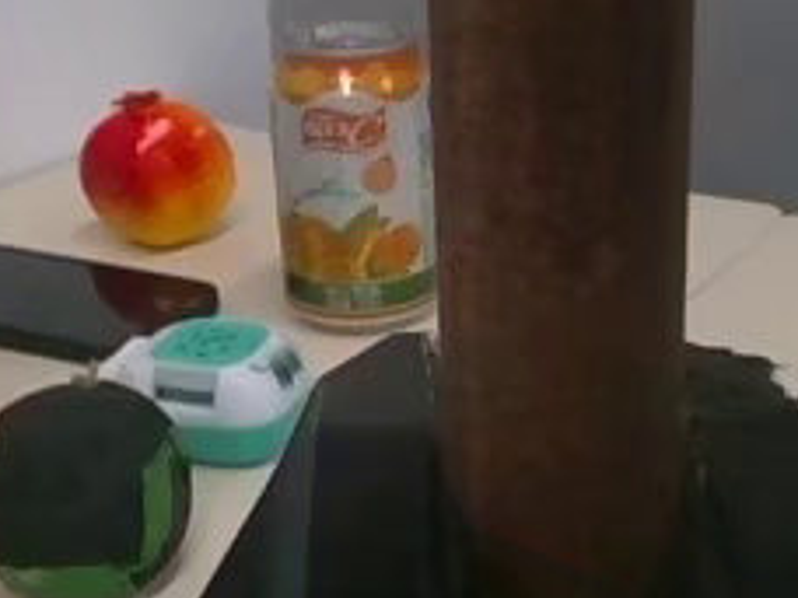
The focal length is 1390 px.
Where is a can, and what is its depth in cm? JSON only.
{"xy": [355, 190], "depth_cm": 52.9}
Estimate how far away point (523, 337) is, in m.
0.067
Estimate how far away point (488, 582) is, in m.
0.071
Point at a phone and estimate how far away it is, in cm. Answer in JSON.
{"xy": [29, 312], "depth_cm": 55.7}
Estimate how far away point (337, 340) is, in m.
0.540
